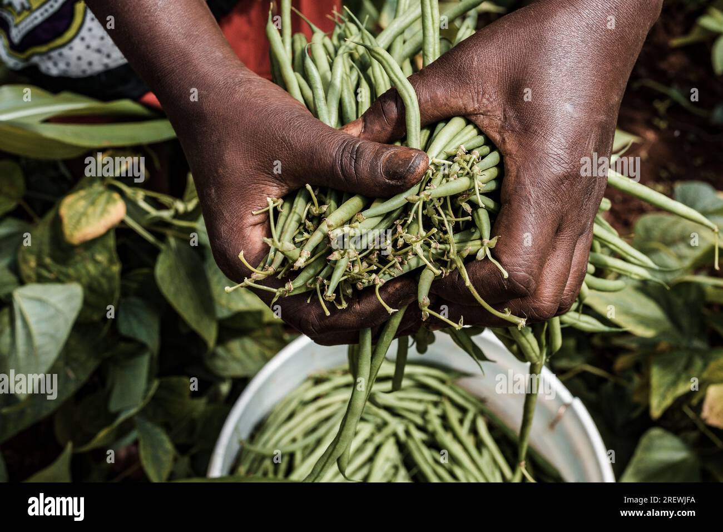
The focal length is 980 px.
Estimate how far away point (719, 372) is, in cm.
85.3
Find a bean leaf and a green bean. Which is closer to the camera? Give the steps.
Bean leaf: pixel (73, 266), depth ~ 82.4 cm
Green bean: pixel (350, 413), depth ~ 55.3 cm
Compare the depths: 55.3 < 82.4
Closer to the camera: green bean
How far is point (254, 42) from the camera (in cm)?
77.2
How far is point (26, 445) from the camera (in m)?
0.967
